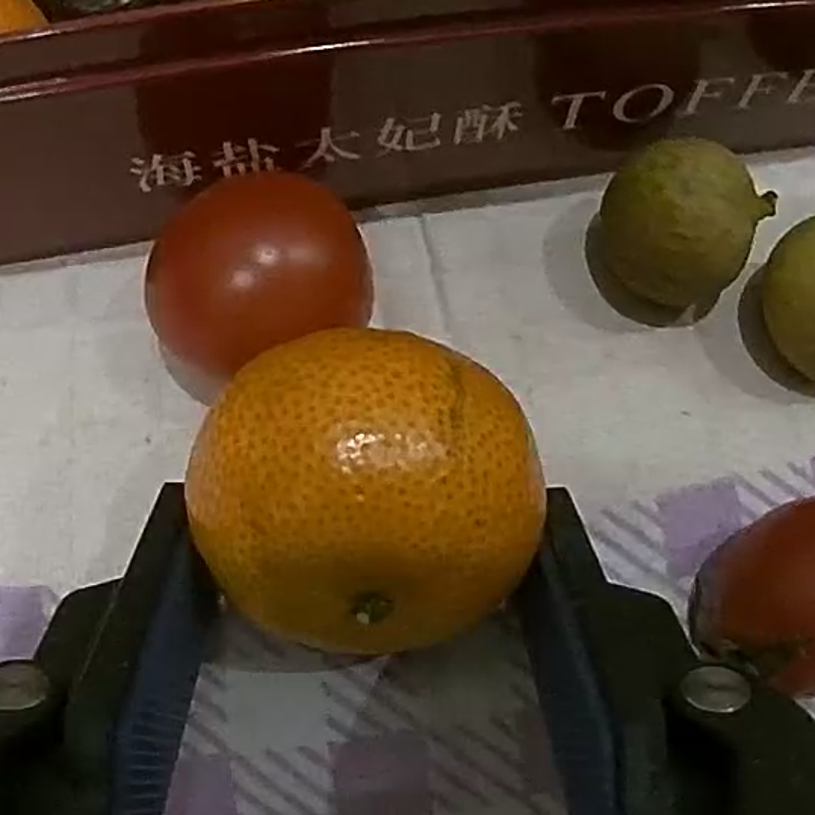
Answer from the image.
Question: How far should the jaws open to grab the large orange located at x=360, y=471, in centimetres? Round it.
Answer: 4 cm

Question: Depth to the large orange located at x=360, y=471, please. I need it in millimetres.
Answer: 94 mm

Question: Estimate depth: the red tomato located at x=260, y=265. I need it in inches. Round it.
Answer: 5 in

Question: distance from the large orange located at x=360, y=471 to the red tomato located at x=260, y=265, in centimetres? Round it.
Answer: 3 cm

